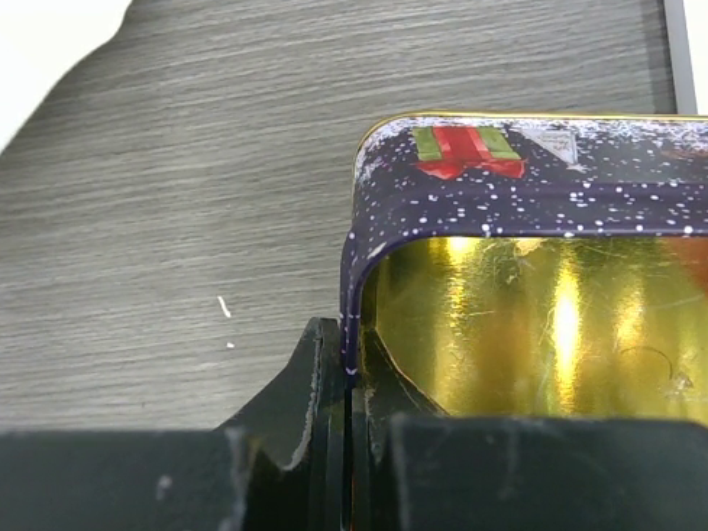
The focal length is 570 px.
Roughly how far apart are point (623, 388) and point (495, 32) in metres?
0.158

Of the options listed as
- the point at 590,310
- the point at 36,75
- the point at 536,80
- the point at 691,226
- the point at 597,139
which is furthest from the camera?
the point at 536,80

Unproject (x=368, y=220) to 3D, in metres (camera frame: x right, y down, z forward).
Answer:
(0.003, -0.008, 0.103)

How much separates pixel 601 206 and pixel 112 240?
22.8 cm

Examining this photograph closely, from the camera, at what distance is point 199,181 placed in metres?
0.260

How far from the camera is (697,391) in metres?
0.182

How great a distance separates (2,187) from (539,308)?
0.247 meters

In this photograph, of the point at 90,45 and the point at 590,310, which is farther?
the point at 90,45

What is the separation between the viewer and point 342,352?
4.33 inches

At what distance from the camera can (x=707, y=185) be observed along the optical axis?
0.098 meters

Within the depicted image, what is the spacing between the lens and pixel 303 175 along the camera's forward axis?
25.5cm

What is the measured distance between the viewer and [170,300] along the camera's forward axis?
26.1 centimetres

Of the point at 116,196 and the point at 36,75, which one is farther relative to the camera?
the point at 116,196

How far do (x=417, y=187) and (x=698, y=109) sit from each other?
18.4cm

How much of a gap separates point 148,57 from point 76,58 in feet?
0.132

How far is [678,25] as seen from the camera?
230mm

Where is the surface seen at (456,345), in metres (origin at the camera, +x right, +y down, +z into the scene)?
(0.031, 0.024, 0.171)

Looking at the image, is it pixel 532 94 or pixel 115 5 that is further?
pixel 532 94

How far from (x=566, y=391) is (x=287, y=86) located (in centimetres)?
17.3

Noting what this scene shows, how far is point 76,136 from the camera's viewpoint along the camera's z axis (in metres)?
0.264

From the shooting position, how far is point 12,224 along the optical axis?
0.267 metres

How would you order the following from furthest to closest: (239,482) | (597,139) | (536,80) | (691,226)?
(536,80) → (597,139) → (691,226) → (239,482)

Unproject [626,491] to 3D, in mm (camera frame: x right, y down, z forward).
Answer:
(15, 13, 32)
